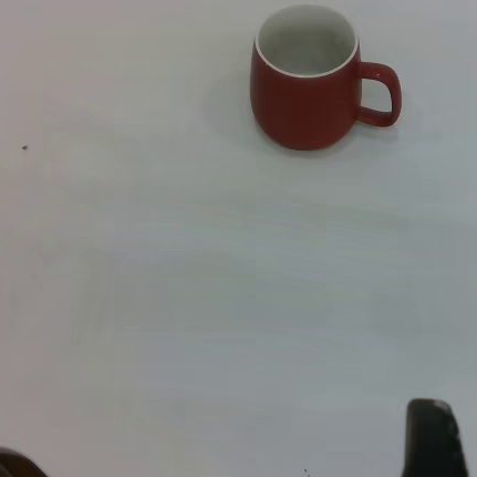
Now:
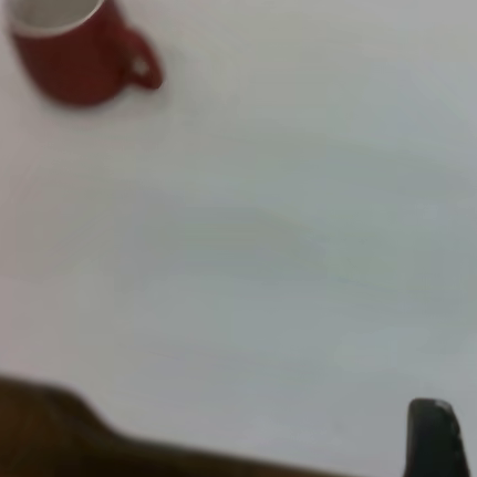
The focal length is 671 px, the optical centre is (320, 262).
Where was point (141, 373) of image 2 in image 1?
[90, 432]
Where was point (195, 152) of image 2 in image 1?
[142, 196]
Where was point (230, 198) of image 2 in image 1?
[181, 242]
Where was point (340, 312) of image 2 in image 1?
[301, 353]
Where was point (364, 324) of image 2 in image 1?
[327, 364]
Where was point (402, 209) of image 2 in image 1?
[358, 244]
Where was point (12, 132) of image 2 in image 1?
out of view
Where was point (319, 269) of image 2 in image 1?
[277, 309]
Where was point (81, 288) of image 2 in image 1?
[23, 345]
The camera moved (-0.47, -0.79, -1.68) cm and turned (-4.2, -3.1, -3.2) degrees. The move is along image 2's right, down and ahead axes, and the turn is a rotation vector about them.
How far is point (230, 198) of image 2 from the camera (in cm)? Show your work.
Same point in image 1: (181, 242)
Lens distortion: small
Corrected for the turn = (181, 242) rotated by (4.2, 3.1, 3.2) degrees = (221, 186)
Parallax in y = 186 − 198 = -12 px
Pixels from centre = 186 − 262 = -76 px
Depth = (focal length × move down − pixels from centre × move ahead) ÷ parallax = (671 × (-0.79) − (-76) × (-1.68)) ÷ (-12) = (-530.09 − 127.68) ÷ (-12) = -657.77 ÷ (-12) = 54.8 cm
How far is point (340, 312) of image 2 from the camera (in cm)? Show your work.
Same point in image 1: (301, 353)
Lens distortion: small
Corrected for the turn = (301, 353) rotated by (4.2, 3.1, 3.2) degrees = (334, 303)
Parallax in y = 303 − 312 = -9 px, too small to triangulate
Estimated depth ≈ 50.3 cm
